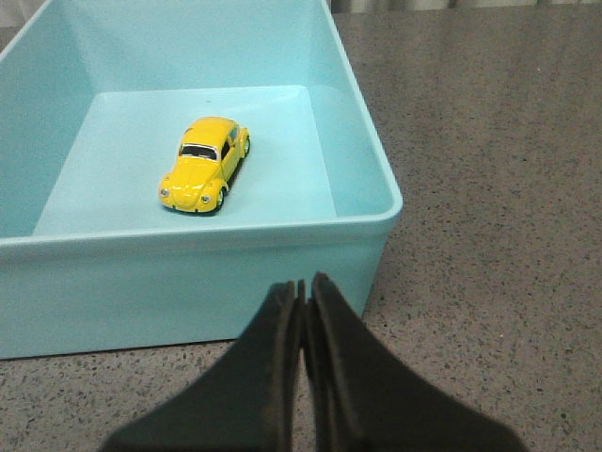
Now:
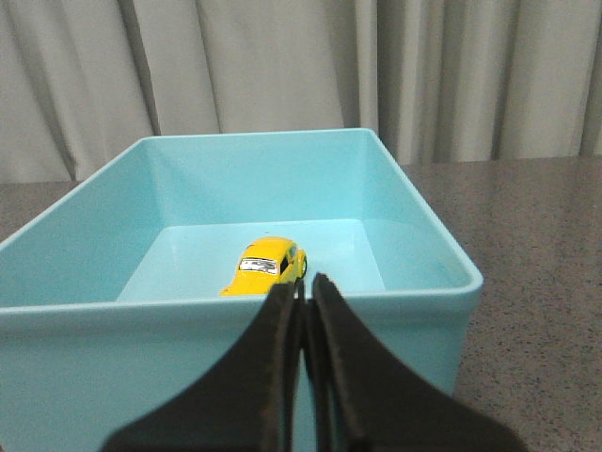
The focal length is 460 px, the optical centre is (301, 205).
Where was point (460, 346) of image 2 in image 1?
[379, 256]
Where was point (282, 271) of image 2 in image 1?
[223, 157]
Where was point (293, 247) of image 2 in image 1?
[234, 128]
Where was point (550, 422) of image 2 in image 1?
[453, 296]
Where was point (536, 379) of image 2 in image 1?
[448, 257]
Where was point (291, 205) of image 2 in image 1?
[233, 70]
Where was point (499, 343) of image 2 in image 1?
[423, 222]
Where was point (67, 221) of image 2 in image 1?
out of view
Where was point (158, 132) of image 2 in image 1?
out of view
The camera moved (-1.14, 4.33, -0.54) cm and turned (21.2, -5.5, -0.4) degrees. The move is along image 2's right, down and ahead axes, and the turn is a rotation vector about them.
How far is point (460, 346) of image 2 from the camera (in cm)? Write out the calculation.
Match in image 1: (379, 256)
Lens distortion: small
Corrected for the turn = (379, 256) rotated by (-21.2, 5.5, 0.4) degrees = (437, 449)
Parallax in y = 449 - 346 = 103 px
Pixels from centre = 449 - 205 = 244 px
Depth = (focal length · move down - pixels from centre · move ahead) / parallax = (460 · 4.33 - 244 · (-0.54)) / 103 = (1991.8 - (-131.76)) / 103 = 2123.56 / 103 = 20.6 cm
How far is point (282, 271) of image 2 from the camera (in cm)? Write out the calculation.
Match in image 1: (223, 157)
Lens distortion: small
Corrected for the turn = (223, 157) rotated by (-21.2, 5.5, 0.4) degrees = (266, 330)
Parallax in y = 330 - 271 = 59 px
Pixels from centre = 330 - 205 = 125 px
Depth = (focal length · move down - pixels from centre · move ahead) / parallax = (460 · 4.33 - 125 · (-0.54)) / 59 = (1991.8 - (-67.5)) / 59 = 2059.3 / 59 = 34.9 cm
